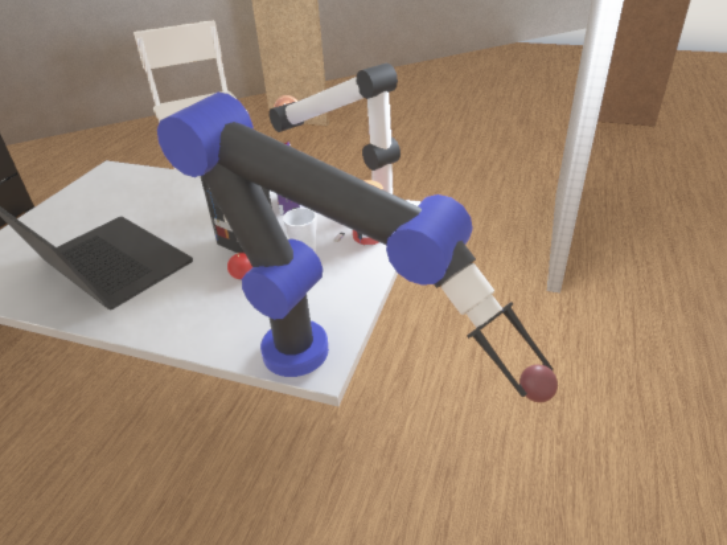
nearest pick (the ball at 538,382, the laptop at 106,258)	the ball
the spot at pixel 142,246 range from camera	1.44 m
the spot at pixel 246,491 camera distance	1.69 m
distant one of the cup at 302,230, the spot at pixel 427,222	the cup at 302,230
camera range to the spot at pixel 70,349	2.20 m
